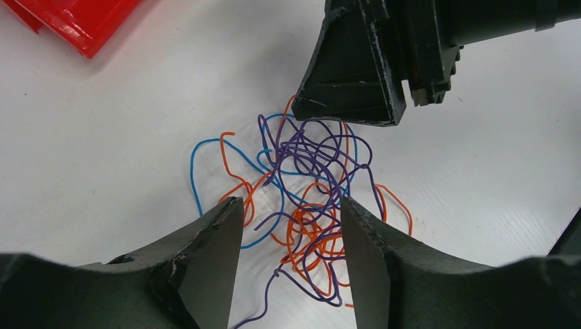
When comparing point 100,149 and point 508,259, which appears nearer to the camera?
point 100,149

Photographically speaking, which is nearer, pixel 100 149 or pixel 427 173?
pixel 100 149

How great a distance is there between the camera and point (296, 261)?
0.23 meters

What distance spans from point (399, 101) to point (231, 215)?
108mm

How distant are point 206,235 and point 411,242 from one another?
0.06 m

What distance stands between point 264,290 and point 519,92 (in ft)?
1.06

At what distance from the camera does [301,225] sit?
0.787 ft

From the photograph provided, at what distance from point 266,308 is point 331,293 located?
53 millimetres

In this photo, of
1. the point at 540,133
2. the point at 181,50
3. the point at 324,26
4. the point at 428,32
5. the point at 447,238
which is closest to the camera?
the point at 428,32

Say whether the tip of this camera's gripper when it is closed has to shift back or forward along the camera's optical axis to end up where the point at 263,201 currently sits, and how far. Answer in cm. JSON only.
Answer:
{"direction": "forward", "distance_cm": 8.8}

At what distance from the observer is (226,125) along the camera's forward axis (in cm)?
23.9

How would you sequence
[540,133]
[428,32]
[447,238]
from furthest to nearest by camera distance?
[540,133] > [447,238] > [428,32]

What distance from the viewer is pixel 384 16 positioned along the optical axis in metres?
0.13

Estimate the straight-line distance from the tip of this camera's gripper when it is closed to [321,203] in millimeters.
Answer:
102

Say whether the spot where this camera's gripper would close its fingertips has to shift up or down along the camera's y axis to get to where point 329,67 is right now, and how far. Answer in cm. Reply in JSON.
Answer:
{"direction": "up", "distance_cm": 7.7}

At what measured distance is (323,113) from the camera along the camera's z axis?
0.20m

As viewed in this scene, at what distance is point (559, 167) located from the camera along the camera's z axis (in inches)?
11.96

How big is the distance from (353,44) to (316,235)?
5.78 inches

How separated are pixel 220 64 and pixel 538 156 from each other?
12.87 inches

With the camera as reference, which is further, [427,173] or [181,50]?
[427,173]

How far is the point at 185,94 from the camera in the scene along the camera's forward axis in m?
0.24

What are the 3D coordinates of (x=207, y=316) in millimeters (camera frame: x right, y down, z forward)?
(-25, 45, 91)

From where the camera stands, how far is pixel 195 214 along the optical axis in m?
0.23

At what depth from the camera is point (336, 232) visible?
0.805 feet

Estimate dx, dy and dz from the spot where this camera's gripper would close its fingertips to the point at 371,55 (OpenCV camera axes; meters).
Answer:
(0.044, -0.078, 0.008)

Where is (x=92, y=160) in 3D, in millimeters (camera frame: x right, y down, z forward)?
(-142, -5, 215)

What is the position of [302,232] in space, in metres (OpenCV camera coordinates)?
(0.010, 0.051, 0.240)
